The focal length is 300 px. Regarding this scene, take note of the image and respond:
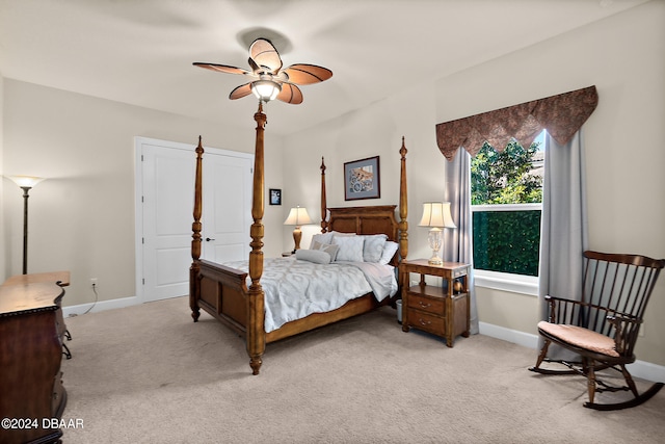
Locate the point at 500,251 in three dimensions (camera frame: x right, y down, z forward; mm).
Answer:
(1822, 316, 3293)

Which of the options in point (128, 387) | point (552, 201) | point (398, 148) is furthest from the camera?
point (398, 148)

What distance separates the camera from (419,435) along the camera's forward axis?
1734 mm

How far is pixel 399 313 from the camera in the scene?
354cm

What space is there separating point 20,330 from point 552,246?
375 cm

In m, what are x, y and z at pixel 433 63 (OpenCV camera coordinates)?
(1.08, -1.68, 3.22)

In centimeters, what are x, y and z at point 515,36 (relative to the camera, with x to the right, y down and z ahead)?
(166, -168, 275)

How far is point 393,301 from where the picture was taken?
12.6ft

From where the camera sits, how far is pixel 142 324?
3.56 metres

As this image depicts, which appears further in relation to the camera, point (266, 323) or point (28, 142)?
point (28, 142)

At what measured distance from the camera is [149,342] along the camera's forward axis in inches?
120

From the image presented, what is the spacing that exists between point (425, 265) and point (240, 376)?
6.64 ft

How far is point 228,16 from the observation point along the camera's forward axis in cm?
240

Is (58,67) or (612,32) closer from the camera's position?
(612,32)

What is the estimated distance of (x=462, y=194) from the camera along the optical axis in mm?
3316

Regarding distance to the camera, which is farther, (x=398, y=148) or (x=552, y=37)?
(x=398, y=148)

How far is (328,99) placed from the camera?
418 cm

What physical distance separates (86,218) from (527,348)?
5408 mm

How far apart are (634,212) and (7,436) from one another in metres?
4.27

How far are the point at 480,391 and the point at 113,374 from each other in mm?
2821

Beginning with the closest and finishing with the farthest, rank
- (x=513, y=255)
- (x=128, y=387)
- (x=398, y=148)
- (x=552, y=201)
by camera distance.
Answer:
1. (x=128, y=387)
2. (x=552, y=201)
3. (x=513, y=255)
4. (x=398, y=148)

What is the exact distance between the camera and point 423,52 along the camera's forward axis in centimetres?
299

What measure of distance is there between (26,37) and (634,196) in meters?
5.31
